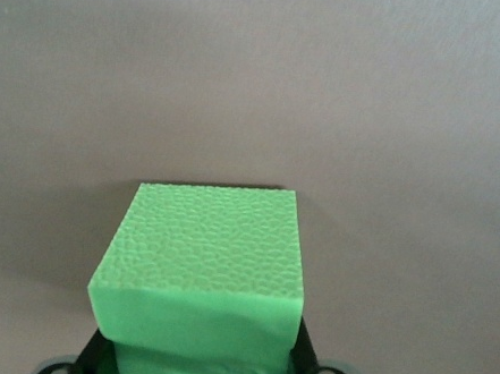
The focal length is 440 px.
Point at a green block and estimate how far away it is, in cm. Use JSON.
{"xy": [195, 288], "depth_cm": 11.3}
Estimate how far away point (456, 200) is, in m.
0.169
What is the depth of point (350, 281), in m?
0.185
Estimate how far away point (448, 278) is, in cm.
18.2
